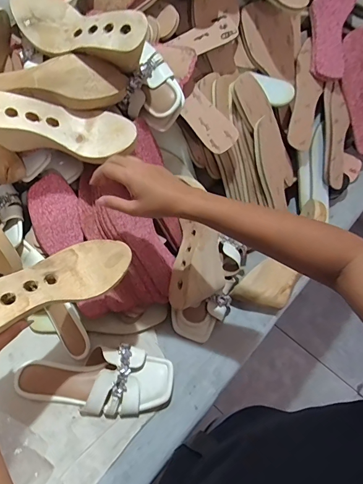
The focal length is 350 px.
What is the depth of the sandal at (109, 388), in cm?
54.1
